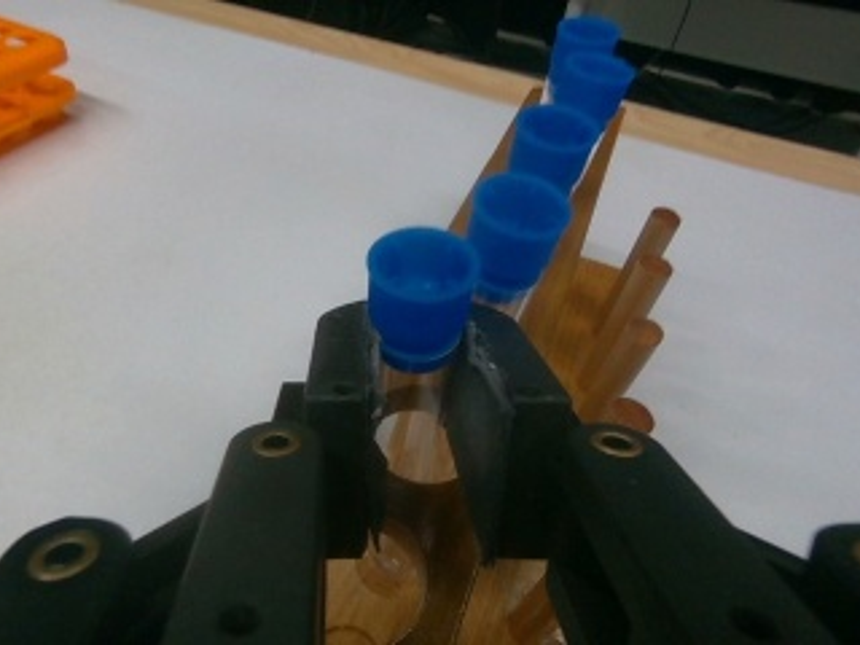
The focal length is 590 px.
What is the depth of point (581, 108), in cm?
12.3
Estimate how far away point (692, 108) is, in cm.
169.5
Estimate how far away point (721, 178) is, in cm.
33.6
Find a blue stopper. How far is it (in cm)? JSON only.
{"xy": [420, 259], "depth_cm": 8.4}
